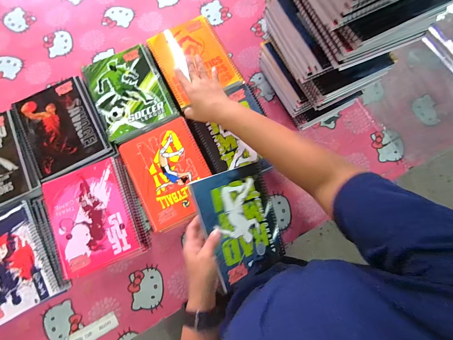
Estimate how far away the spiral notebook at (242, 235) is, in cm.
43.7
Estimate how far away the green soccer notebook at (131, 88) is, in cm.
52.0
